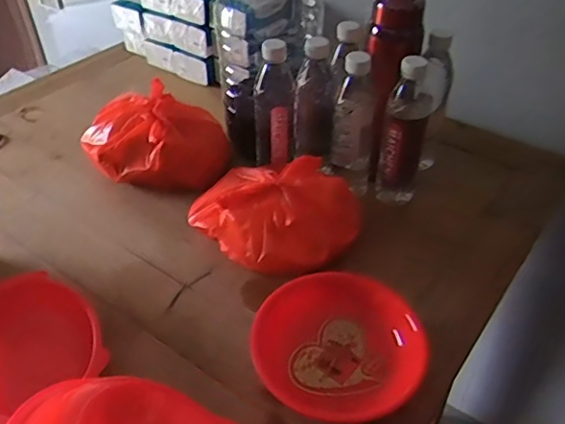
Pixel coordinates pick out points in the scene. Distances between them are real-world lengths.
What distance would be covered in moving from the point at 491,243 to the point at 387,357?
0.28 m

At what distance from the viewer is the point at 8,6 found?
1.64 metres

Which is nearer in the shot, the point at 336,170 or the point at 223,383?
the point at 223,383

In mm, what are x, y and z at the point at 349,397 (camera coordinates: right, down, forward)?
(71, 197, 584)

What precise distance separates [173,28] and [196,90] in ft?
0.42

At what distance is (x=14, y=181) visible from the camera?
85.7cm

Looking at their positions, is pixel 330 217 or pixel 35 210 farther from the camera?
pixel 35 210

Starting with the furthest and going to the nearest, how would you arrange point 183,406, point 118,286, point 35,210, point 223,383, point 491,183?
point 491,183 > point 35,210 > point 118,286 > point 223,383 > point 183,406

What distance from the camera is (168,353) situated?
64.4cm

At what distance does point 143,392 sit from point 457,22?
2.072 ft

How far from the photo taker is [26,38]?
5.563ft

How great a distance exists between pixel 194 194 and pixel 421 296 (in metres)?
0.37

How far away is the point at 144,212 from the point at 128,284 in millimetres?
140

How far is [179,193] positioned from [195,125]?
0.351 feet

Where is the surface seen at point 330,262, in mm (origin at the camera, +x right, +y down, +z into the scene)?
(64, 68, 739)

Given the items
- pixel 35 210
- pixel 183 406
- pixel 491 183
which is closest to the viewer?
pixel 183 406

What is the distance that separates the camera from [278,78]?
2.542 ft

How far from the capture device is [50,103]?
1.04 m

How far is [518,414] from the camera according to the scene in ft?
4.77

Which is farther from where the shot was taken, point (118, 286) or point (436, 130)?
point (436, 130)

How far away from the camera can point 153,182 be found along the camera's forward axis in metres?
0.82

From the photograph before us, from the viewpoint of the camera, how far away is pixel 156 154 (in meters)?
0.80

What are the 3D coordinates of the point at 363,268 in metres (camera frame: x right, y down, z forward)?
(0.110, 0.077, 0.753)
